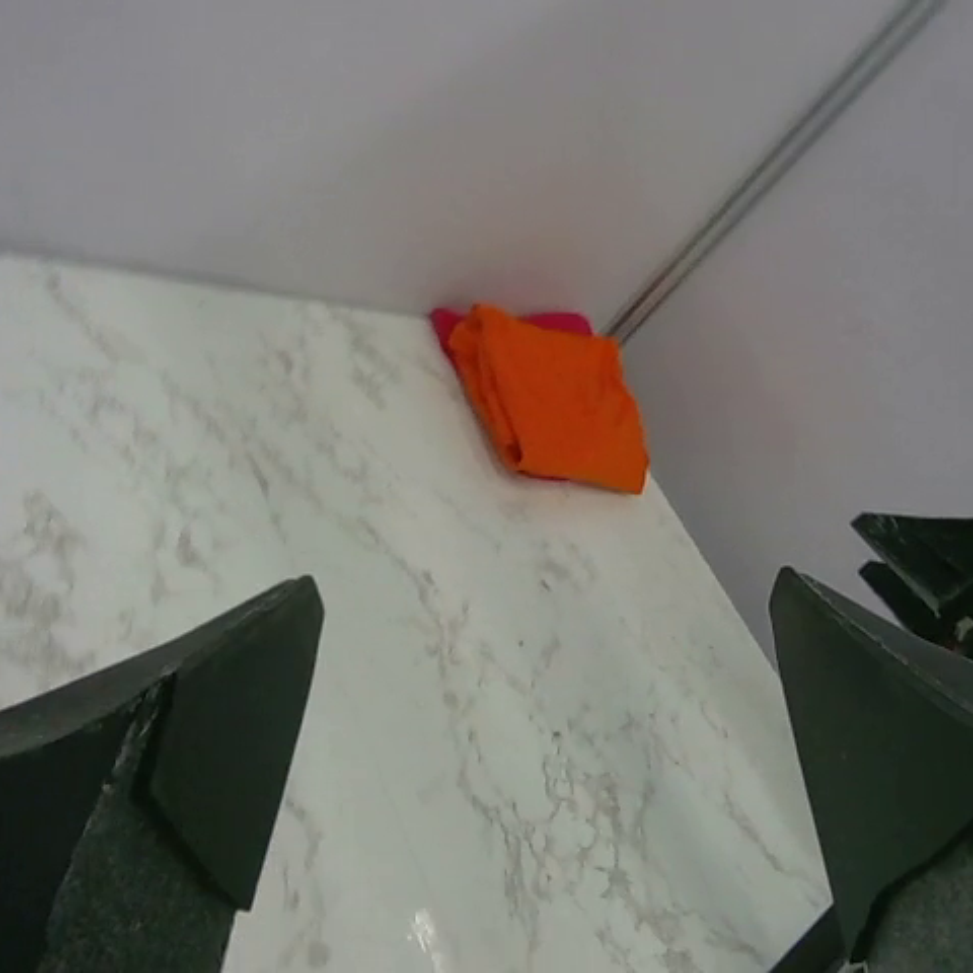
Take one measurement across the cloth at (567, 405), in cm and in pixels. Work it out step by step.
Real size ≈ 21.4 cm
Edge pixels: (461, 377), (641, 426)
Size in the image = √((641 − 461)² + (426 − 377)²) = 187 px
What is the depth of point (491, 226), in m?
0.818
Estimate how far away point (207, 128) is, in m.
0.586
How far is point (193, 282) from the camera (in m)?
0.690
